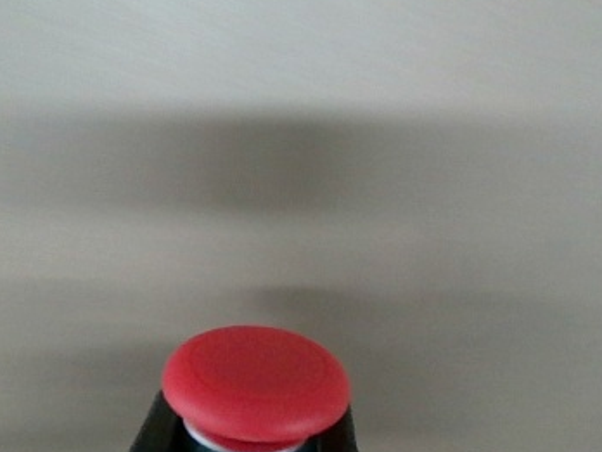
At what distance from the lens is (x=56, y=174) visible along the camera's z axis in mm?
200

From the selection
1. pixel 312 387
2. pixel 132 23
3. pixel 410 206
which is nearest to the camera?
pixel 312 387

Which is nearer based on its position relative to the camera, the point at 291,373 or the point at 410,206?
the point at 291,373

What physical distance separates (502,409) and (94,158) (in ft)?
0.52

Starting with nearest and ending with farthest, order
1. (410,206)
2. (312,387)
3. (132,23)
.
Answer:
(312,387) → (132,23) → (410,206)

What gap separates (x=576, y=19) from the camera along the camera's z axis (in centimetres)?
19.9

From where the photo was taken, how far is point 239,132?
0.20 m

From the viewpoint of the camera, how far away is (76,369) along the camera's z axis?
21.8 cm

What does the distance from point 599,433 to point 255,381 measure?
164mm

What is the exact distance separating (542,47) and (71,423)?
19.1cm

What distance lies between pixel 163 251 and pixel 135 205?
0.056 ft

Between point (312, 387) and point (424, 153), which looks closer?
point (312, 387)

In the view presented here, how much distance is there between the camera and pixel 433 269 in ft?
0.71

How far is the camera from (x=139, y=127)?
19.8 centimetres

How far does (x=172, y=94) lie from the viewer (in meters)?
0.20

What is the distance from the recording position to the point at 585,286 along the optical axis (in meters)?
0.22

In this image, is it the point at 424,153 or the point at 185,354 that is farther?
the point at 424,153

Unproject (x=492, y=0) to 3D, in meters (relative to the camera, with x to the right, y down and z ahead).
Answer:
(0.057, -0.067, 0.196)

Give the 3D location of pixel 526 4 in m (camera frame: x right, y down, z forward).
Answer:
(0.068, -0.066, 0.196)

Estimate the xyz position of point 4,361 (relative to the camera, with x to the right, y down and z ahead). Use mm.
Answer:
(-95, 43, 215)

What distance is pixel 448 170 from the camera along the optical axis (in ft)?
0.69

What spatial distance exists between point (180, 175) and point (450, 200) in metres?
0.08
